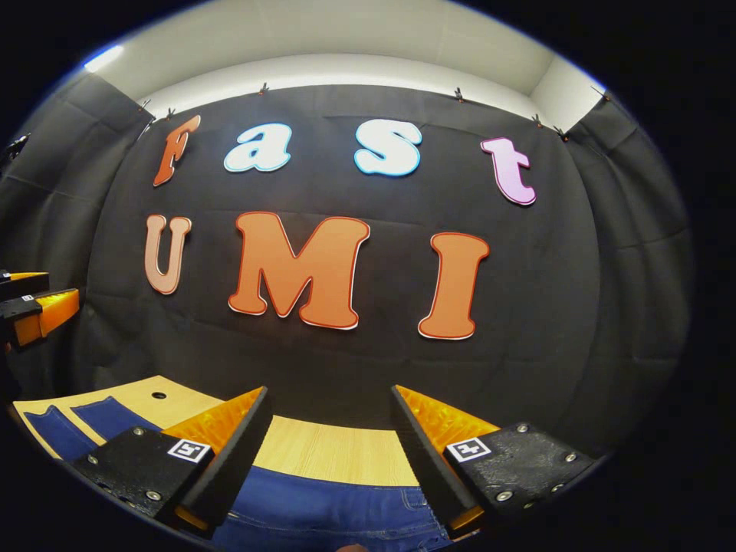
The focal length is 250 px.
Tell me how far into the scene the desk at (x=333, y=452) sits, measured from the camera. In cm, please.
It's 49.9 cm away.

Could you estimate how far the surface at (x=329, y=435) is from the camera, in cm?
Approximately 60.0 cm.

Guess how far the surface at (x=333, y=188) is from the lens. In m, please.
The surface at (x=333, y=188) sits about 0.657 m away.

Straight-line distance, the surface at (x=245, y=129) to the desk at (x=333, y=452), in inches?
48.7 in or so.

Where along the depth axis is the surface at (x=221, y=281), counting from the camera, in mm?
About 644 mm.

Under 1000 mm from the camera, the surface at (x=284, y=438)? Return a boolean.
True

